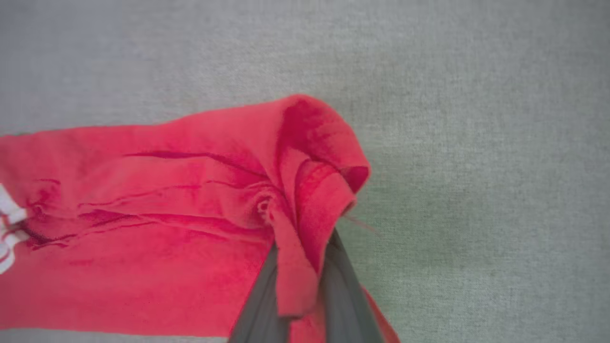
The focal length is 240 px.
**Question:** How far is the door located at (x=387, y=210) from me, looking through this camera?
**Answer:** Not in this picture

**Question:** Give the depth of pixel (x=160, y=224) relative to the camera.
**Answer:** 6.2 in

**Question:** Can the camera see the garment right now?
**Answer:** Yep

